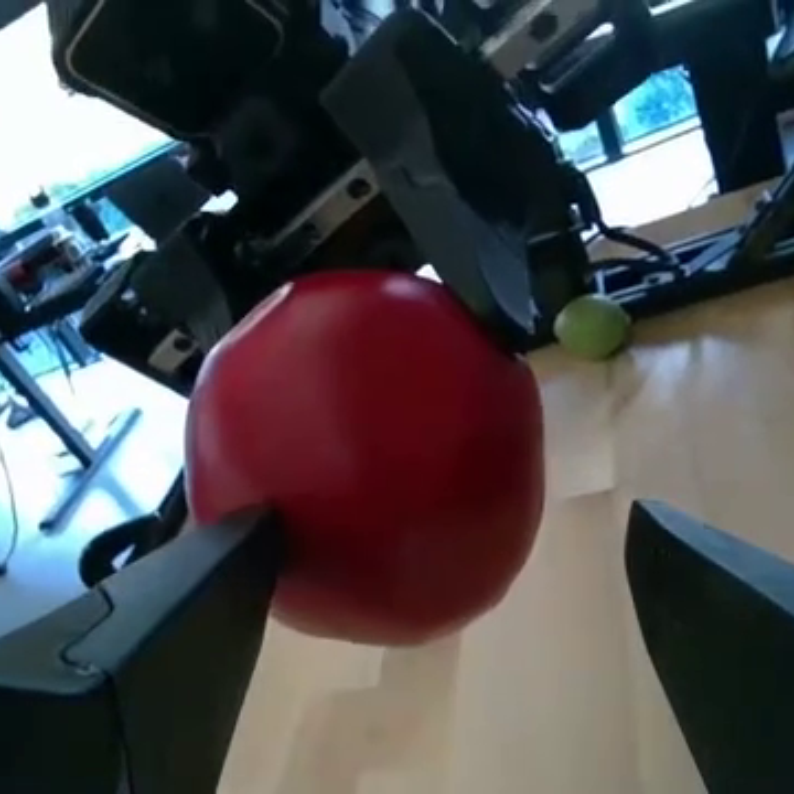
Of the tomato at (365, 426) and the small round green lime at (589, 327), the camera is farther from the small round green lime.
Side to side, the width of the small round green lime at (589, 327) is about 5 centimetres.
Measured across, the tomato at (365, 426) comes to 6 centimetres.
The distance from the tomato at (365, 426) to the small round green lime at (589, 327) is 48 centimetres.
